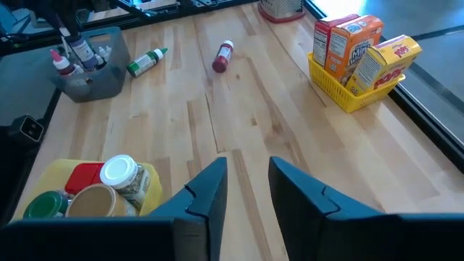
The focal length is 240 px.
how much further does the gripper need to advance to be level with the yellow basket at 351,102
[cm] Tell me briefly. 31.7cm more.
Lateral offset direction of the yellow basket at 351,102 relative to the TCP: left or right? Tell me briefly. The answer is right.
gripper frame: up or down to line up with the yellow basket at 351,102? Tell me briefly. Shift down.
